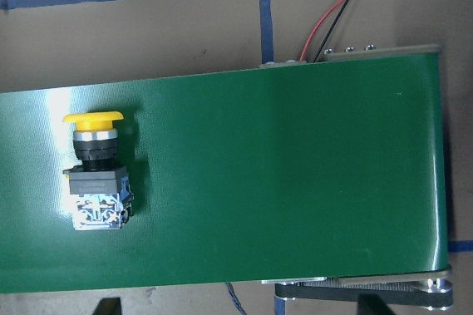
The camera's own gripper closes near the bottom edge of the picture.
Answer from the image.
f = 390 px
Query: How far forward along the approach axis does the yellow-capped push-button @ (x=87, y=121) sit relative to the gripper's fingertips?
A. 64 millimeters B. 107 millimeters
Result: B
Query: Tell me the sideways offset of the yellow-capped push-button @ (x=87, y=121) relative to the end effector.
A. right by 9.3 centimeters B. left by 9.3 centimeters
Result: B
